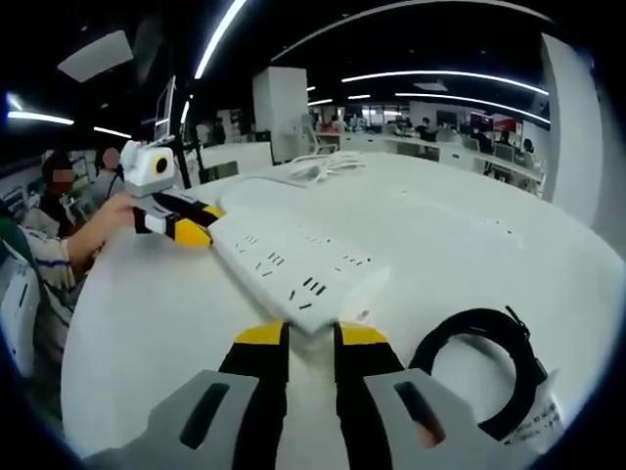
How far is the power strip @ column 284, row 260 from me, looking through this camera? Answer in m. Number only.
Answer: 0.171
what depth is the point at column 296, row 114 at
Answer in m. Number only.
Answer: 4.163
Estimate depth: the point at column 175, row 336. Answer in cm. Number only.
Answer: 12.2
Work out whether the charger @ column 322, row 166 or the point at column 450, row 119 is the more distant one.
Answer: point at column 450, row 119
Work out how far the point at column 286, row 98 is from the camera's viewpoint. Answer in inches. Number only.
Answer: 153.9
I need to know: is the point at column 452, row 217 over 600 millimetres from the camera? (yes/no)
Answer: no
